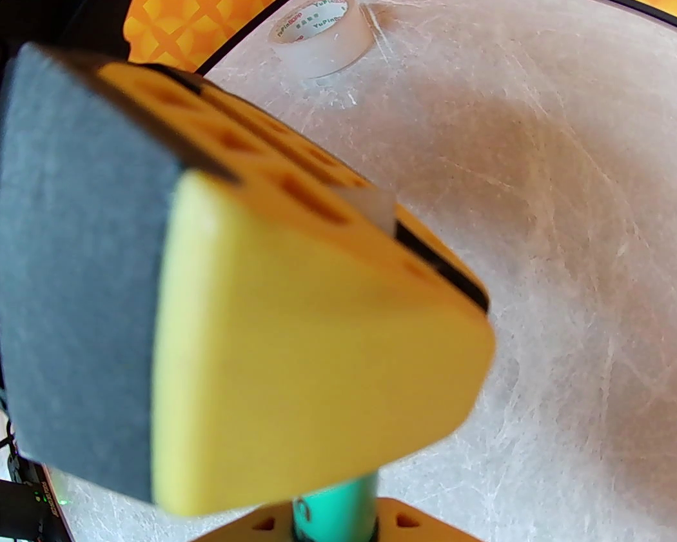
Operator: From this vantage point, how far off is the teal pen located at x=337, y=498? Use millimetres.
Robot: Its depth is about 63 millimetres.
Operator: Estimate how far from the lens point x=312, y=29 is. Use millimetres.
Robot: Approximately 405 millimetres.
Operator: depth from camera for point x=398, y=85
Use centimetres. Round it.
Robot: 33 centimetres.
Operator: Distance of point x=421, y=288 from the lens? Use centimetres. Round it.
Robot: That's 4 centimetres.
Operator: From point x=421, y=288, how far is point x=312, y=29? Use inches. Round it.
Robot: Best guess: 18 inches.
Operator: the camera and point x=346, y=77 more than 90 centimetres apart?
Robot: no
